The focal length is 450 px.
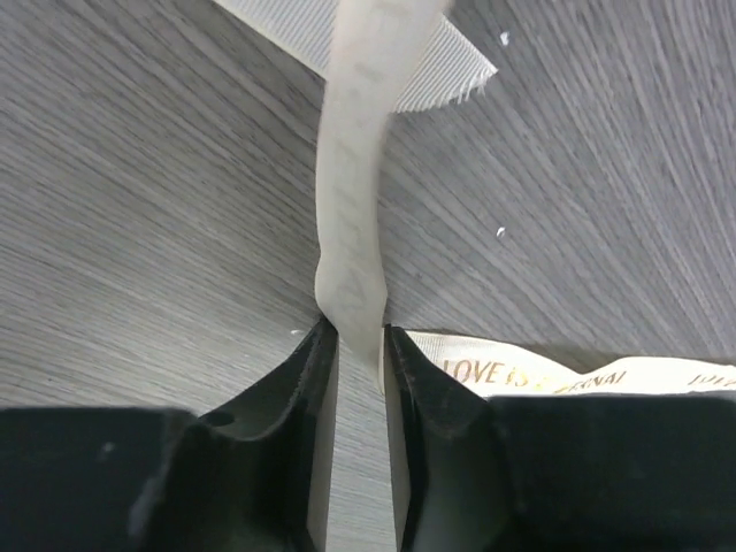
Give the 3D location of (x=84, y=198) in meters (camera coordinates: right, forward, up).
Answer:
(-0.066, 0.104, 0.019)

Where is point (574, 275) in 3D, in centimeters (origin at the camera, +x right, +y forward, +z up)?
(7.3, 16.0, 0.1)

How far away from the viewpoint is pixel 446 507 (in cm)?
5.4

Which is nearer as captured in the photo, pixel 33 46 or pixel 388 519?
pixel 33 46

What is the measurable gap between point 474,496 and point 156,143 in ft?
0.31

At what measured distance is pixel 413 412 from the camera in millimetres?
78

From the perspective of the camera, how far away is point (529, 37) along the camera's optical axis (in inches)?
4.07

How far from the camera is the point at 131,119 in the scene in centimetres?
9.6

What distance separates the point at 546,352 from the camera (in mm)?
187

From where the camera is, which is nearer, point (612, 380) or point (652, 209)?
point (652, 209)

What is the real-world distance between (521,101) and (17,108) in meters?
0.11

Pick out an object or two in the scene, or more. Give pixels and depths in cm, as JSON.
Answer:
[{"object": "ribbon", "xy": [351, 229], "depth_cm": 12.6}]

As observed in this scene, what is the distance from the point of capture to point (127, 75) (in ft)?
0.30

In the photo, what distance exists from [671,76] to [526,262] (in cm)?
6.4

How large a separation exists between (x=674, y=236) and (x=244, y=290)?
0.486ft

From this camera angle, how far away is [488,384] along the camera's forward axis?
0.19 metres

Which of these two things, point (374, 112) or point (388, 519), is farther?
point (388, 519)

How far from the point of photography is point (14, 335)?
0.12 m
